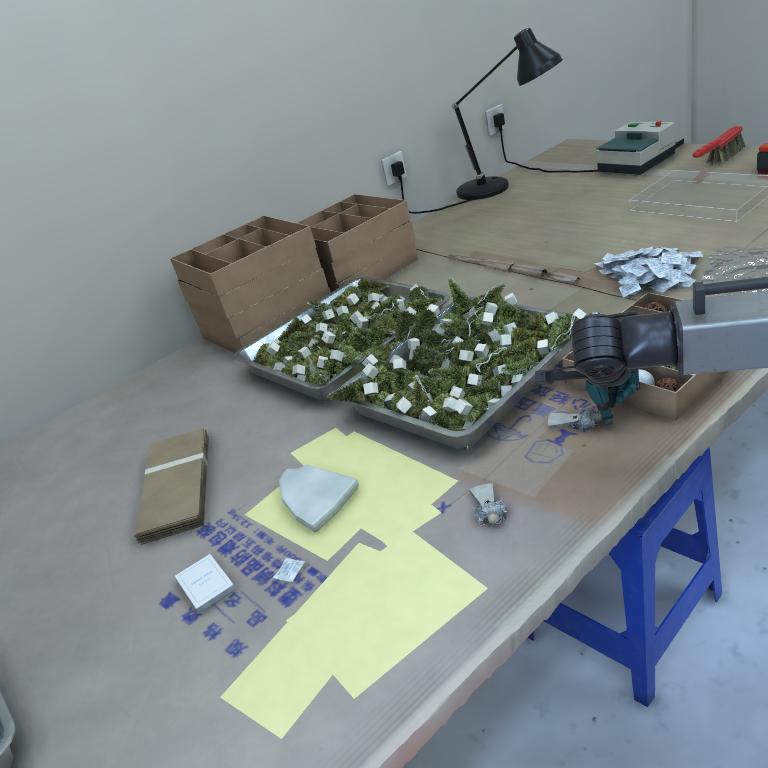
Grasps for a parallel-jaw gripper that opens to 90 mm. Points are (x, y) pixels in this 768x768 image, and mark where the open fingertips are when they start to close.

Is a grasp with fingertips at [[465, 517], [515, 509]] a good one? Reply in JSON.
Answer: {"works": true}

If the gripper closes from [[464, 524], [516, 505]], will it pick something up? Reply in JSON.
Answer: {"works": true}

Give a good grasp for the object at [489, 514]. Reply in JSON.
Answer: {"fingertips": [[460, 514], [515, 502]]}

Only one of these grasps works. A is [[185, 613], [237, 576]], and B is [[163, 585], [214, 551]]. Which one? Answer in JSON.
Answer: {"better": "A", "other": "slips"}

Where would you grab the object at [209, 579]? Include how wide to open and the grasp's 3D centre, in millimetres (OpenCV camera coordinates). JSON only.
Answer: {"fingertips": [[180, 600], [230, 569]], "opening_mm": 84, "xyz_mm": [-269, 302, 1064]}

